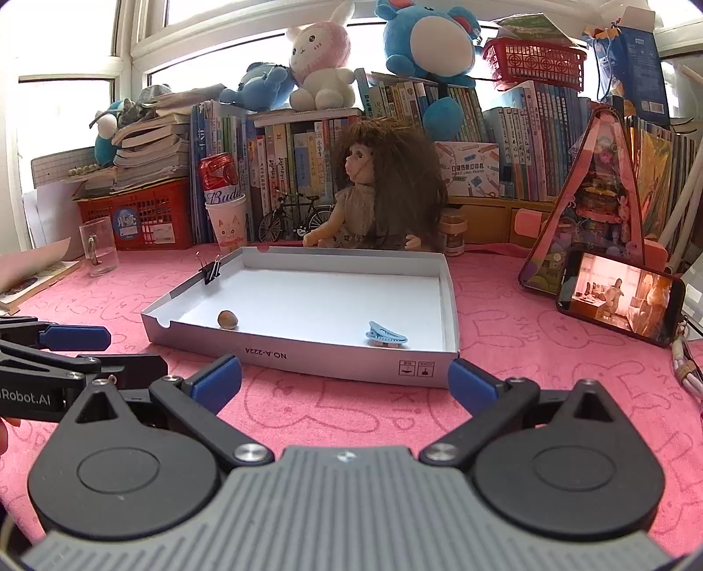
Question: If I drew a straight line from the surface at (546, 417) to the surface at (345, 179), how long would it be?
[A] 1.143 m [B] 0.752 m [C] 0.494 m
Answer: C

Question: How far into the scene is the surface at (349, 348), counting from the camera?
[A] 0.122 m [B] 0.240 m
Answer: B

Question: How far is the surface at (468, 274) from me, looking through this camera?
[A] 0.446 m [B] 0.224 m [C] 0.316 m
Answer: A

Question: Could you work out the distance between the surface at (531, 42) and the surface at (148, 51)?
[A] 0.730 m [B] 1.027 m
Answer: B

